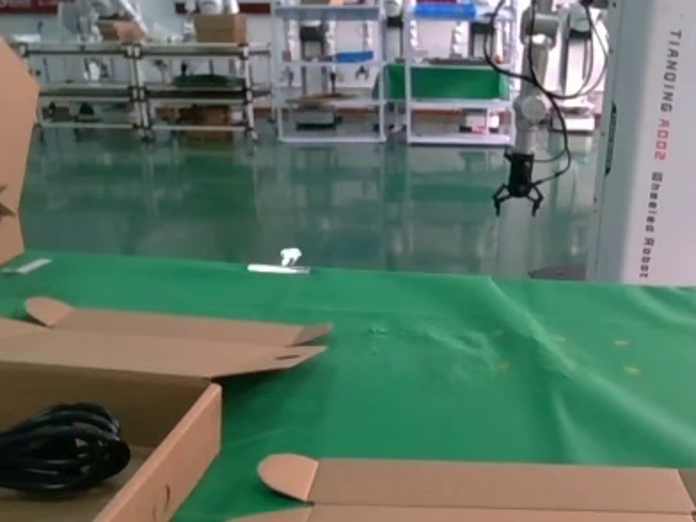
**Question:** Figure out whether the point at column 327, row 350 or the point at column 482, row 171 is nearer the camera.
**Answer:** the point at column 327, row 350

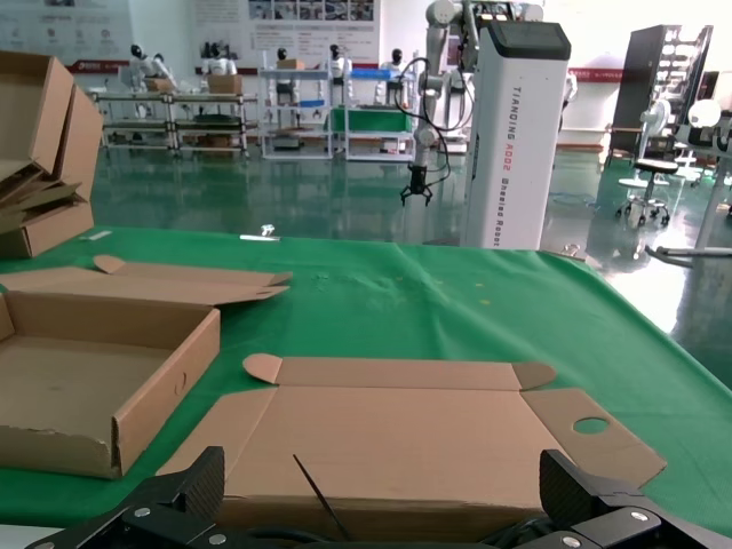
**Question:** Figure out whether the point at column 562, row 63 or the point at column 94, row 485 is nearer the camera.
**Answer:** the point at column 94, row 485

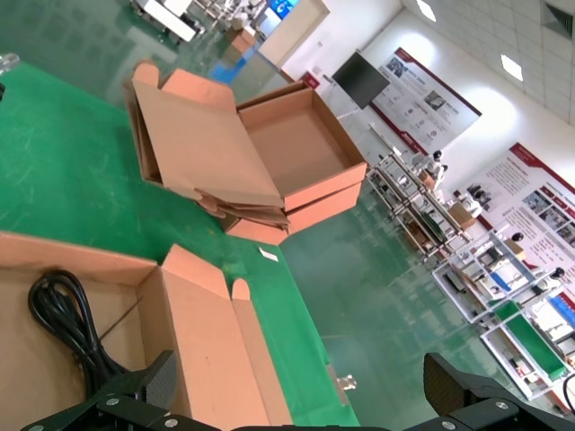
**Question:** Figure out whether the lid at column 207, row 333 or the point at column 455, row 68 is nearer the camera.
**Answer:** the lid at column 207, row 333

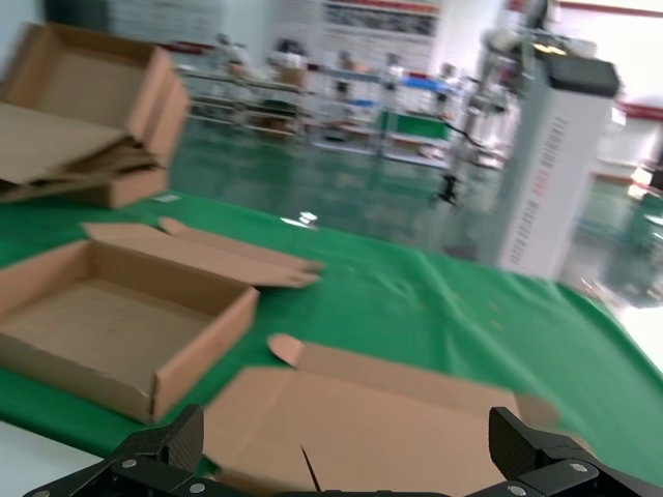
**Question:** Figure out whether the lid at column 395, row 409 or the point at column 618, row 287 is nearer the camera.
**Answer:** the lid at column 395, row 409

